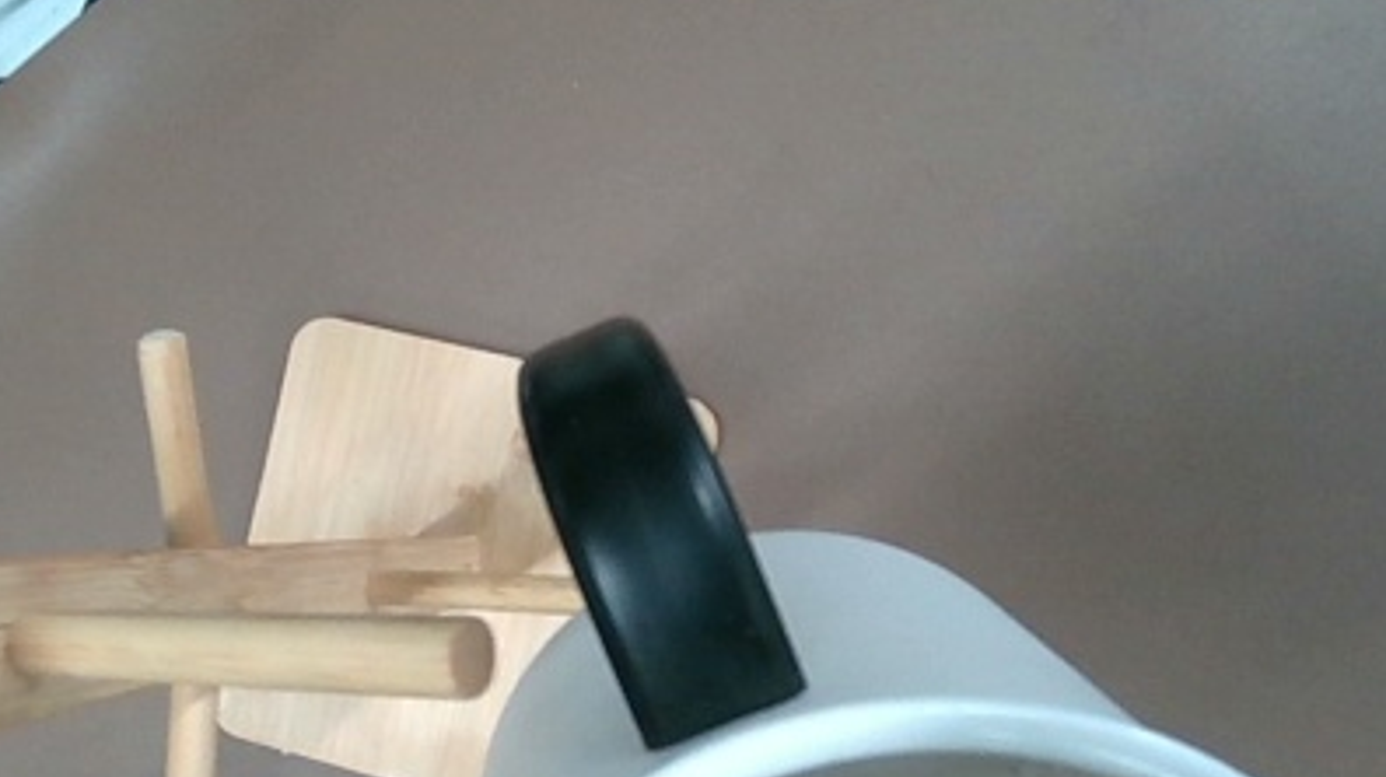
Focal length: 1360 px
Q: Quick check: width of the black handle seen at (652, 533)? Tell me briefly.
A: About 1.5 cm.
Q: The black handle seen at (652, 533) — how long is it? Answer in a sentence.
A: It's 3.8 cm long.
